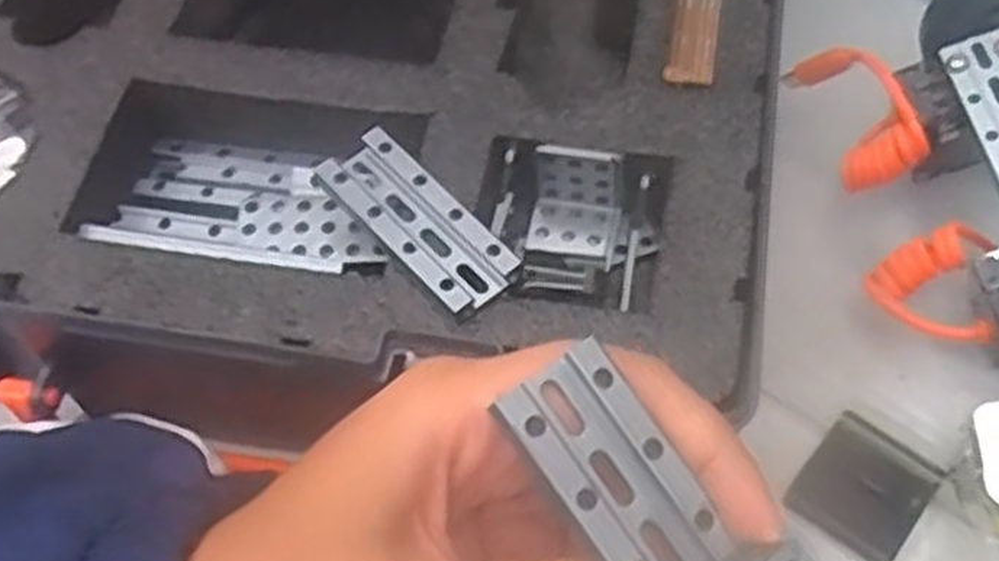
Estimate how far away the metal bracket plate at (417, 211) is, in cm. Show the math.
Edge pixels: (352, 153), (498, 298)
True size ≈ 5.7 cm
Size in pixels = √((498 − 352)² + (298 − 153)²) = 206 px
Focal length ≈ 1030 px
Distance from the camera = focal length × true size ÷ size in pixels = 1030 × 5.7 ÷ 206 = 28.5 cm
